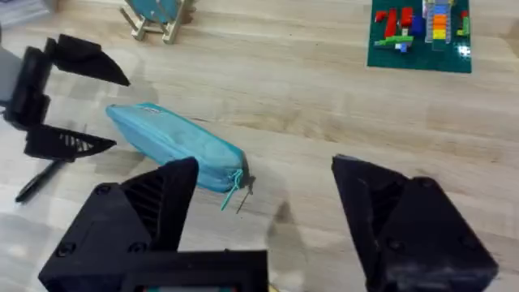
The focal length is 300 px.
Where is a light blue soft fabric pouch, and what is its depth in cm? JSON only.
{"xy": [170, 139], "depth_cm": 41.5}
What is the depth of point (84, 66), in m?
0.427
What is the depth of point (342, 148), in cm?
46.1
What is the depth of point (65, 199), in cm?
50.4
